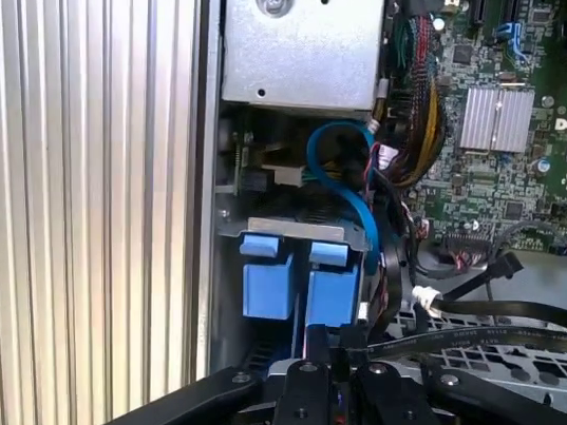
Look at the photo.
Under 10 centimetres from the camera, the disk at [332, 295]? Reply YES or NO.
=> NO
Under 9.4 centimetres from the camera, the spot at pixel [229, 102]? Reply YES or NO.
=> NO
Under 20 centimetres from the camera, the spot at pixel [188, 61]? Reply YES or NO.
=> NO
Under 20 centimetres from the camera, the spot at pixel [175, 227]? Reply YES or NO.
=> NO
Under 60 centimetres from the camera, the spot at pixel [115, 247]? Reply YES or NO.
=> YES
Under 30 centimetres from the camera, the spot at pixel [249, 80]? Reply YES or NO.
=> YES
